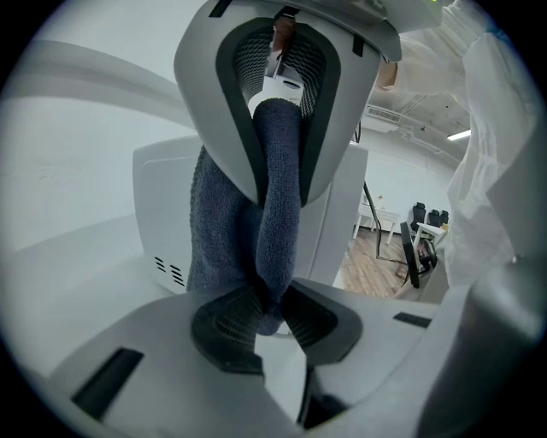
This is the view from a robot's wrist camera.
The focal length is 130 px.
**Which has the larger depth value, the surface at (385, 265) or the dark blue cloth at (278, 197)?
(a) the surface at (385, 265)
(b) the dark blue cloth at (278, 197)**
a

**Which has the larger depth value, the surface at (380, 140) or the surface at (169, 124)?
(a) the surface at (380, 140)
(b) the surface at (169, 124)**
a

**Which has the larger depth value, the surface at (374, 146) or the surface at (282, 295)?
(a) the surface at (374, 146)
(b) the surface at (282, 295)**
a

**Which has the larger depth value, the surface at (338, 285) or the surface at (372, 158)?
(a) the surface at (338, 285)
(b) the surface at (372, 158)**
b

**How far is the dark blue cloth at (278, 197) away from the surface at (169, 124)?
(a) 1.0 m
(b) 2.0 m
(c) 0.5 m**
a

